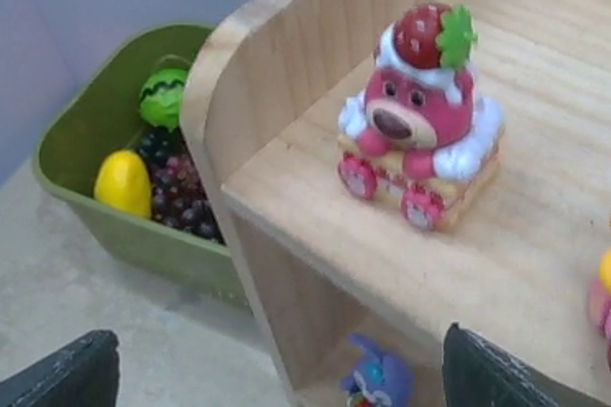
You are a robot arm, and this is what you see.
Input: Judging by the image, how wide do you think the small strawberry-topped toy at (419, 130) is? Round it.
Output: 0.05 m
